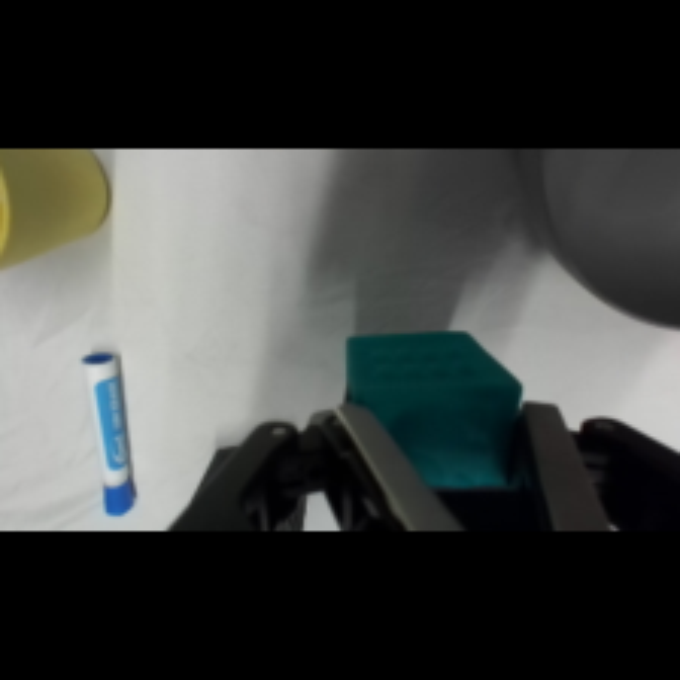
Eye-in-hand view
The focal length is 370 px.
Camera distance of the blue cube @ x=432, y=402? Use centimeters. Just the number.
11.5
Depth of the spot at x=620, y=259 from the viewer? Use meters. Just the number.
0.196
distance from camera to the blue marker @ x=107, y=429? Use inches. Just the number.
9.5
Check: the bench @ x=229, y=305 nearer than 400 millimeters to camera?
Yes
